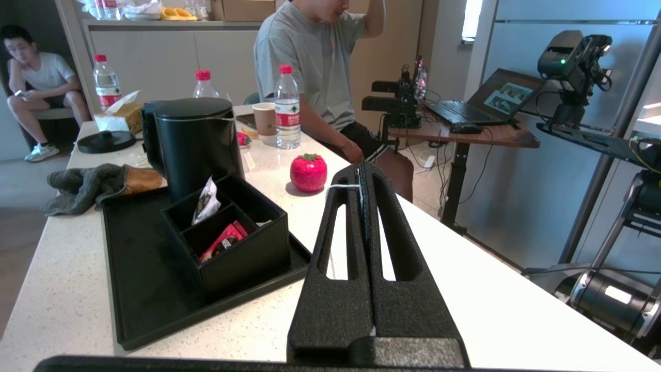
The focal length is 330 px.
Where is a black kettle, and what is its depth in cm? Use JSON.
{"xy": [189, 129], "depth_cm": 49.6}
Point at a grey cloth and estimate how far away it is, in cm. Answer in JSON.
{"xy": [311, 45], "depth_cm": 129.4}
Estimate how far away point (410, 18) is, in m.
2.881
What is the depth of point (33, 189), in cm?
250.4
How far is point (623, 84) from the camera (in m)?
1.149
